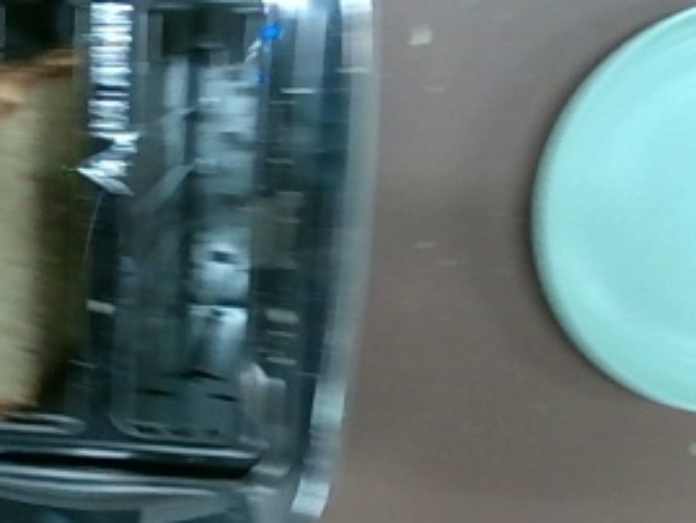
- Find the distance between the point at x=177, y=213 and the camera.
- 31.0 cm.
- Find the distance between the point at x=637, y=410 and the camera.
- 52.5 cm.
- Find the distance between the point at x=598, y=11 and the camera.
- 47.6 cm.
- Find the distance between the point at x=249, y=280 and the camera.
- 31.3 cm.
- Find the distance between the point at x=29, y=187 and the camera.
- 29.3 cm.
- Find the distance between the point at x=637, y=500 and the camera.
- 53.7 cm.
